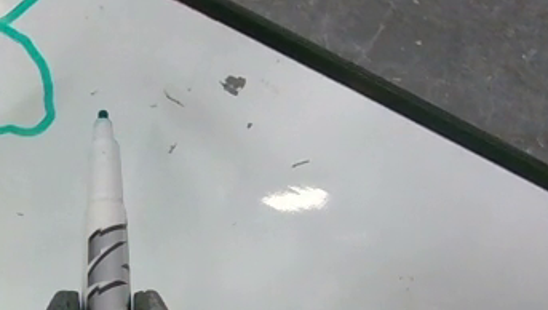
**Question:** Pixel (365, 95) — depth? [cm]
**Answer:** About 20.2 cm

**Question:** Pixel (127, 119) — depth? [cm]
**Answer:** About 21.1 cm

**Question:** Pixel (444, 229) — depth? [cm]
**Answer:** About 21.5 cm

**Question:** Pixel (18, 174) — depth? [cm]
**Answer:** About 22.3 cm

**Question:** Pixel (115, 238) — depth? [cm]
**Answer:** About 14.3 cm

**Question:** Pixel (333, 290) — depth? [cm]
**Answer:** About 22.8 cm

